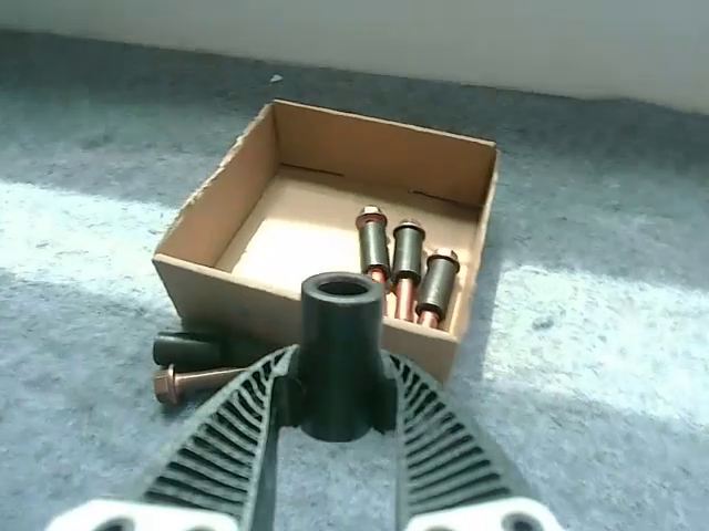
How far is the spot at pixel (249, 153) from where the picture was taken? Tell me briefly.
Depth: 32.3 cm.

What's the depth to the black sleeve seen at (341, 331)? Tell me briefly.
About 9.8 cm from the camera.

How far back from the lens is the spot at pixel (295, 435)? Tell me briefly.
24.2 cm, roughly.

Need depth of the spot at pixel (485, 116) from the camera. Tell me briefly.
42.9 cm or so.

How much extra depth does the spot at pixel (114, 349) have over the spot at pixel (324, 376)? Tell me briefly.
Around 16.7 cm deeper.

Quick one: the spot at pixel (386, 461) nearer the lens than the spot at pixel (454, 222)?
yep

